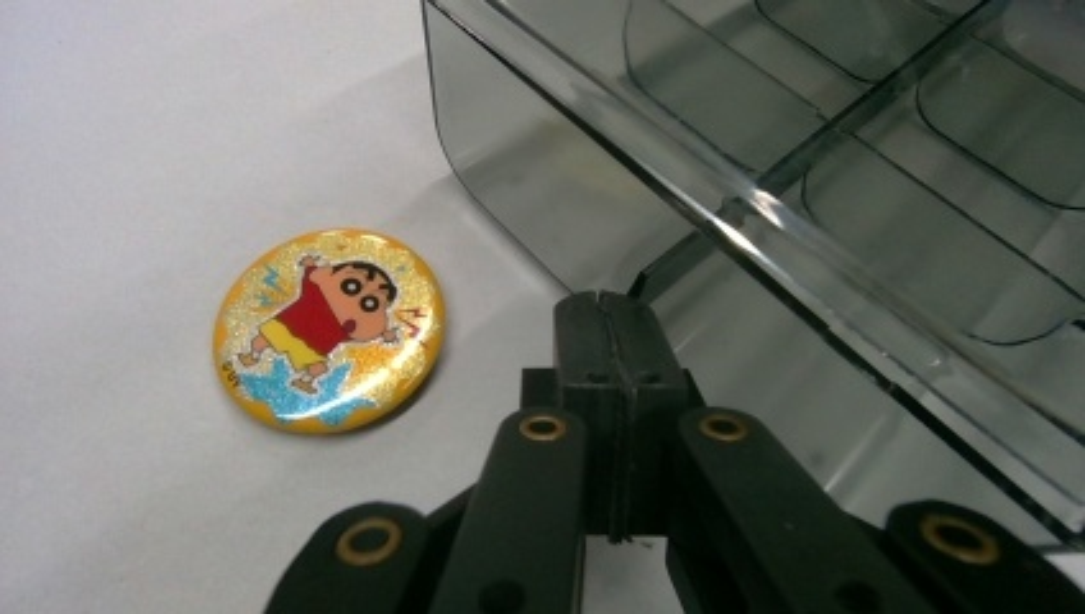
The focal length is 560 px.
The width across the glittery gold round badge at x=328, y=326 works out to 0.042 meters.
